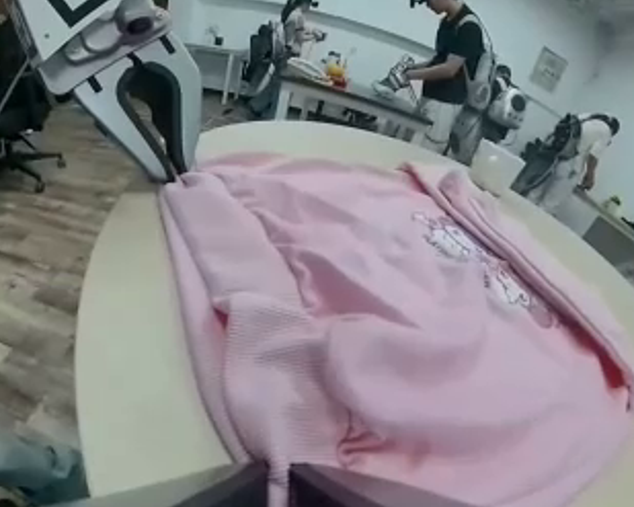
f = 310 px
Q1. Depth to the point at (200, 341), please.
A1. 13.2 centimetres

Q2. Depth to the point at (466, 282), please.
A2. 23.7 centimetres

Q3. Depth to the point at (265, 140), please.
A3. 42.1 centimetres

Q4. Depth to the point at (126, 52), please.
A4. 18.5 centimetres

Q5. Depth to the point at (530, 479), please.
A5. 11.3 centimetres

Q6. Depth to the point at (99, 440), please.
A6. 8.4 centimetres

